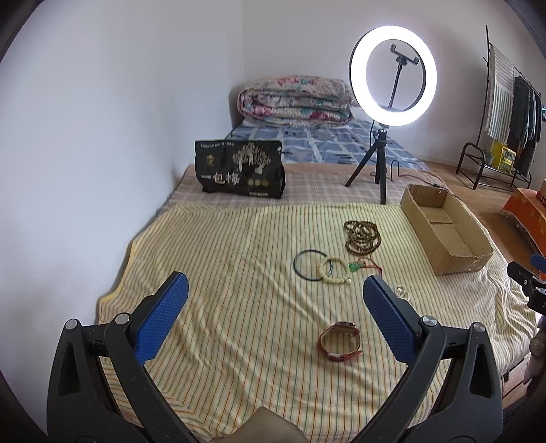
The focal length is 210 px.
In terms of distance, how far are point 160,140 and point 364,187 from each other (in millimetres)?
600

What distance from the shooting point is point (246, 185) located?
52.9cm

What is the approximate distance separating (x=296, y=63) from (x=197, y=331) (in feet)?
5.689

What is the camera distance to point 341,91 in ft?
3.369

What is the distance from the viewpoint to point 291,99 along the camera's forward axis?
1114 mm

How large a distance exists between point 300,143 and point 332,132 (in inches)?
13.08

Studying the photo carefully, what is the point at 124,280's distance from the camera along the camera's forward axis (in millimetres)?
314

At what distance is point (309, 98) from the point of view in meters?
1.102

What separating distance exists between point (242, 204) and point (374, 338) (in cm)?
40.7

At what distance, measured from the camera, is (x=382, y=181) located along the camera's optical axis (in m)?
0.501

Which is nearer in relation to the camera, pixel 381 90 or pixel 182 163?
pixel 182 163

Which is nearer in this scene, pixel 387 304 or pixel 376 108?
pixel 387 304

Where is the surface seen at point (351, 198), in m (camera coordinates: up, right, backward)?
(0.044, 0.210, -0.538)

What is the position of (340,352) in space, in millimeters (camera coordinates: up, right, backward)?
(-191, 92, -235)

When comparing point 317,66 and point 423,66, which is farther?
point 317,66

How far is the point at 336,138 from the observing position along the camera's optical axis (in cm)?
103.8

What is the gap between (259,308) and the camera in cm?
29.7

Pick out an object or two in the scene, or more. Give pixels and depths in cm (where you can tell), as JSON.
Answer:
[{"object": "black printed bag", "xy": [241, 168], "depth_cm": 51.2}, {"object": "folded quilt", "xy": [295, 100], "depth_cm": 111.9}, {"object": "striped yellow bedsheet", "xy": [239, 259], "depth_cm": 37.4}, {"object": "red-strap watch", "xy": [340, 341], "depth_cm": 24.9}, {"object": "cream bead bracelet", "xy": [334, 271]}, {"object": "dark bangle", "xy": [309, 265]}]
